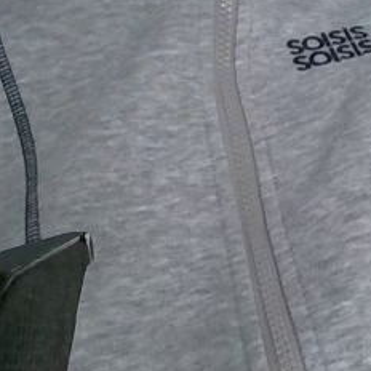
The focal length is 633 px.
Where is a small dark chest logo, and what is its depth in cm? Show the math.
Pixel: (331, 53)
Endpoints: (291, 56), (370, 38)
Apparent size = √((370 − 291)² + (56 − 38)²) = 81 px
Physical size ≈ 4.1 cm
Depth = focal length × physical size / apparent size = 633 × 4.1 / 81 = 32.0 cm
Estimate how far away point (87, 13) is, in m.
0.289
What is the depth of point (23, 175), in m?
0.249
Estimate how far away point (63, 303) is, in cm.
8.9
